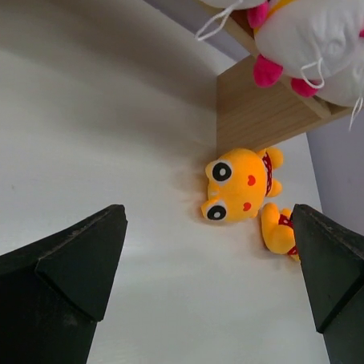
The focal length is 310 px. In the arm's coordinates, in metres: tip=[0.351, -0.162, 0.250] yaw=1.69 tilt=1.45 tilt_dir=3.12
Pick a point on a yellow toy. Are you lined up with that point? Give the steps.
Yellow toy: at (239, 184)
Spot straight below the gripper: (26, 276)
Error right in the image ≈ 0.220 m
Error up in the image ≈ 0.152 m
Image right, in the arm's axes = (cos(yaw), sin(yaw)) = (cos(1.69), sin(1.69)) = (-0.119, 0.993)
Image up, in the arm's axes = (-sin(yaw), cos(yaw)) = (-0.993, -0.119)
Move = error right * image right + error up * image up = 0.220 * (-0.119, 0.993) + 0.152 * (-0.993, -0.119) = (-0.177, 0.200) m
Target = tip + move = (0.351, -0.162) + (-0.177, 0.200) = (0.174, 0.038) m
Length of the move = sqrt((-0.177)^2 + 0.200^2) = 0.267 m
Lined up (within 0.02 m)? 0.267 >= 0.02, so no
